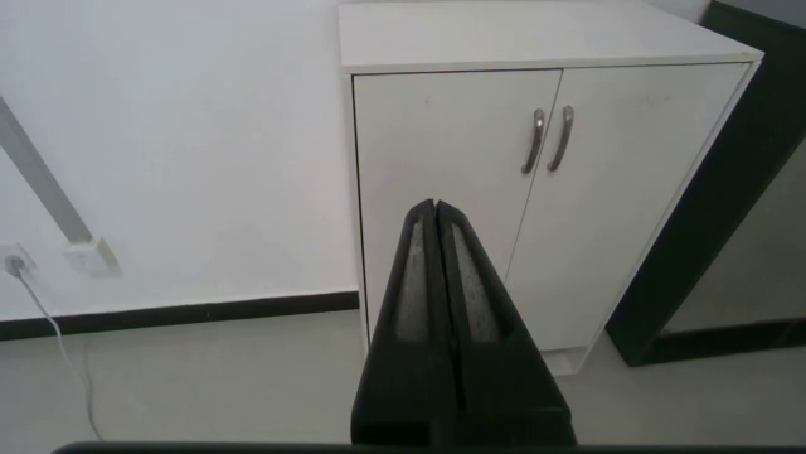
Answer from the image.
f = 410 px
<question>In a NumPy image array indexed as img[row, col] with row 0 at the top, is the row index of the handle smaller than that of the plugged wall socket? Answer in JSON.</question>
<answer>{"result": "yes"}</answer>
<question>Which way should the plugged wall socket slide to reach the nearer side edge of the photo, left or right? Answer in JSON.</question>
<answer>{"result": "left"}</answer>
<question>If the wrist rolled 180 degrees so the camera is upside down, would the handle show up to the left or right of the plugged wall socket? Answer in JSON.</question>
<answer>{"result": "left"}</answer>
<question>Suppose we store range-from-camera for the handle and the plugged wall socket. Which gets the maximum of the two ranges, the plugged wall socket or the handle? Answer in JSON.</question>
<answer>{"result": "the plugged wall socket"}</answer>
